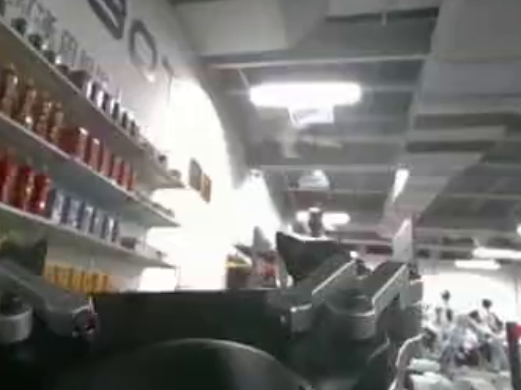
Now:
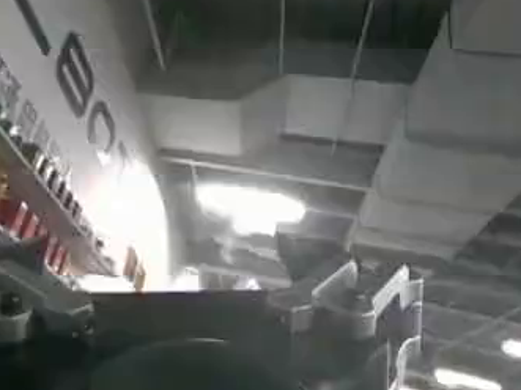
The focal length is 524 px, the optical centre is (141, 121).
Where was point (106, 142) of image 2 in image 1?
[149, 60]
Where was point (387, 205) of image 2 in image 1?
[449, 69]
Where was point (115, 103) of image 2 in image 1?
[151, 18]
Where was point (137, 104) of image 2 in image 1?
[173, 16]
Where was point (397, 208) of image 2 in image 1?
[460, 70]
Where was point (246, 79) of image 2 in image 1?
out of view
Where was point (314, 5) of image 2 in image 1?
out of view
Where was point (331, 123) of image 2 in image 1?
out of view
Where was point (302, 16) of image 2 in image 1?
out of view
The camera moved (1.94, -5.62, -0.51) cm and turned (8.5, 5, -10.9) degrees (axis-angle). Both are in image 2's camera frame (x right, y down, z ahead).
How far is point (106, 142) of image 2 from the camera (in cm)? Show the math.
In image 1: (149, 60)
Lens distortion: small
Without the rotation = (149, 60) rotated by (-8.5, -5, 10.9) degrees = (107, 136)
Shift in y = 136 - 142 = -6 px, too small to triangulate
Estimated depth: about 438.4 cm
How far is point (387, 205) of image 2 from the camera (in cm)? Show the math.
In image 1: (449, 69)
Lens distortion: small
Without the rotation = (449, 69) rotated by (-8.5, -5, 10.9) degrees = (388, 200)
Shift in y = 200 - 205 = -5 px, too small to triangulate
Estimated depth: about 497.9 cm
